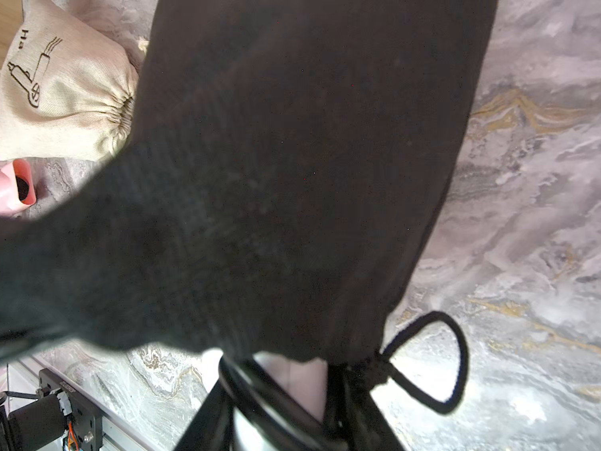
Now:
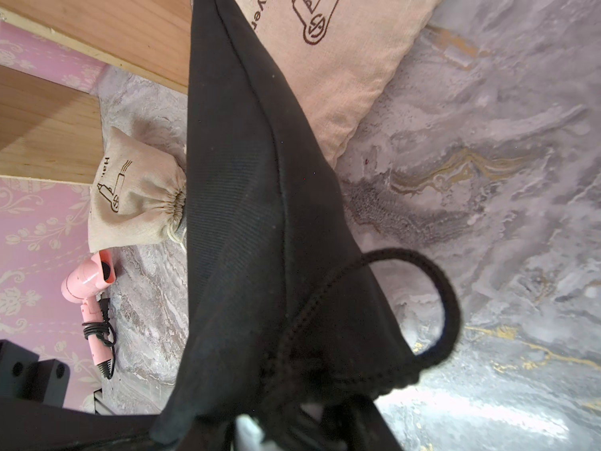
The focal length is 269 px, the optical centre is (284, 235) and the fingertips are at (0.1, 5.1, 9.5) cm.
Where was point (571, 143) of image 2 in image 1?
out of view
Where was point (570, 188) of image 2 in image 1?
out of view
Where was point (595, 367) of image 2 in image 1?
[600, 354]
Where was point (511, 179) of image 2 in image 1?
[563, 134]
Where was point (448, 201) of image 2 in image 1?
[478, 153]
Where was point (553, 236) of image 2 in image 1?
[594, 209]
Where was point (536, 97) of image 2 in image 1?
out of view
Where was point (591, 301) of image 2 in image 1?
out of view
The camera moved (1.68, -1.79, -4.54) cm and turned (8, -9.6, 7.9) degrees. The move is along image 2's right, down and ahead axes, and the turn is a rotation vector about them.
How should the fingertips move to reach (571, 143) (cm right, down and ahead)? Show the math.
In image 1: out of view, so can't triangulate
Depth ≈ 14.5 cm
Right of the camera ≈ 15.6 cm
Down from the camera ≈ -4.6 cm
Offset = (right, down, depth) − fingertips = (15.6, -4.6, 14.5) − (0.1, 5.1, 9.5) = (15.5, -9.7, 5.0) cm
If I closed now, would that point be between the fingertips? no
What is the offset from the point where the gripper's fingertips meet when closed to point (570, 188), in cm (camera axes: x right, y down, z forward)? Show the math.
In image 1: out of view, so can't triangulate
Depth ≈ 14.6 cm
Right of the camera ≈ 15.6 cm
Down from the camera ≈ -2.3 cm
Offset = (right, down, depth) − fingertips = (15.6, -2.3, 14.6) − (0.1, 5.1, 9.5) = (15.5, -7.4, 5.1) cm
If I closed now, would that point be between the fingertips? no
